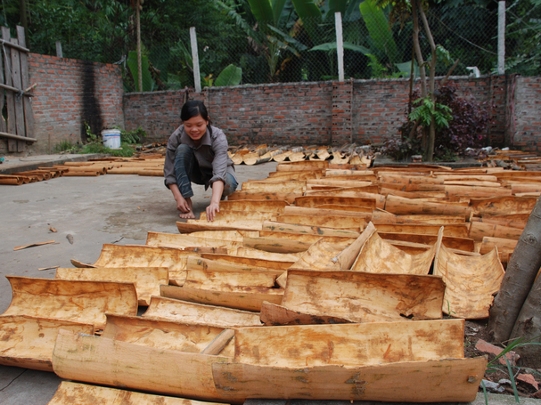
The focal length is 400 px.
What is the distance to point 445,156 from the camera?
226 inches

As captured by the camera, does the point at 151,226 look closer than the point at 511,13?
Yes

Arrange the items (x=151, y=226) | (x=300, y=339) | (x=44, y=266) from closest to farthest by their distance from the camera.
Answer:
(x=300, y=339) → (x=44, y=266) → (x=151, y=226)

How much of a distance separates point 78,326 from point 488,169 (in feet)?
14.3

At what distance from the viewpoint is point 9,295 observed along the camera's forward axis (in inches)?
74.9

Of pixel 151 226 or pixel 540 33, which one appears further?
pixel 540 33

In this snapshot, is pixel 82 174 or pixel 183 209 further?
pixel 82 174

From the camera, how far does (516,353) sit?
4.27 feet

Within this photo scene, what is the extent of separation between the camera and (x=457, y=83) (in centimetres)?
785

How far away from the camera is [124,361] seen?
117 cm

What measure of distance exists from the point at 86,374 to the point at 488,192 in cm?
320

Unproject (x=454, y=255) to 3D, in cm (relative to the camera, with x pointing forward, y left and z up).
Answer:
(203, -92, -27)

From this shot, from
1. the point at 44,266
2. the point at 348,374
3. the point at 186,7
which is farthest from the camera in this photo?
the point at 186,7

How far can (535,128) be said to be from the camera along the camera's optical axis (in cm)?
750

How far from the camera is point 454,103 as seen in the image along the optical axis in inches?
222

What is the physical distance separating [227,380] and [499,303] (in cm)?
97

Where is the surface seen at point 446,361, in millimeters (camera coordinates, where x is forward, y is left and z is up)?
(1045, -454, -410)

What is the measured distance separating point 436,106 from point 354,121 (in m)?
3.26

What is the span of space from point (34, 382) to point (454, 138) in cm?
550

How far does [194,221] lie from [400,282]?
64.1 inches

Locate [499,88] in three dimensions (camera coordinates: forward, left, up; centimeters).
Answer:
(761, -428, 213)

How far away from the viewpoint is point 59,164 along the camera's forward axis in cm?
676

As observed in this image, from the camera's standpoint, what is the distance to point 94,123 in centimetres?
916
